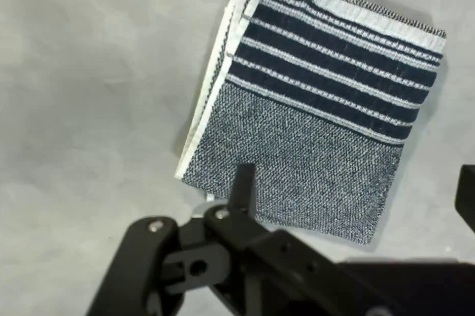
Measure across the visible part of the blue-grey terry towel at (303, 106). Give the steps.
Actual span ≈ 22.3 cm
Edge pixels: (207, 69), (402, 145)
Apparent span = √((402 - 207)² + (145 - 69)²) = 209 px
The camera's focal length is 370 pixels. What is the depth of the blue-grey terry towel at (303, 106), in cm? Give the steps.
Distance from the camera = focal length · actual span / apparent span = 370 · 22.3 / 209 = 39.5 cm
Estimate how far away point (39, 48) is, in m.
0.379
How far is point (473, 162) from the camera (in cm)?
43.8
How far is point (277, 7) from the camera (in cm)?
36.2
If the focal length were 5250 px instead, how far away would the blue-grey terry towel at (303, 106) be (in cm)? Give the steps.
Distance from the camera = focal length · actual span / apparent span = 5250 · 22.3 / 209 = 560.2 cm
